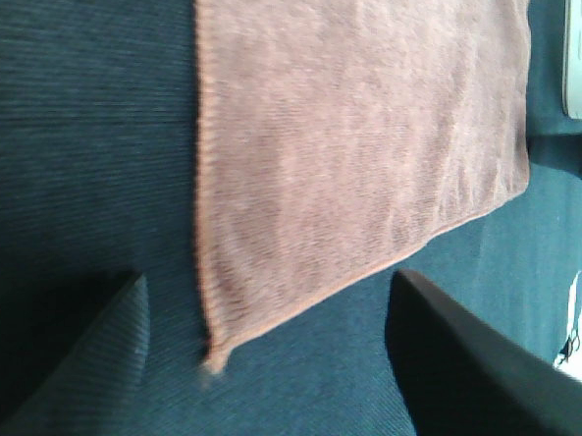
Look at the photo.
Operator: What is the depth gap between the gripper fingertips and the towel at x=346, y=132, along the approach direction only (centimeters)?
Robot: about 8.3 centimeters
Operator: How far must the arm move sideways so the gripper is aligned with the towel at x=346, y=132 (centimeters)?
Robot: right by 3.3 centimeters
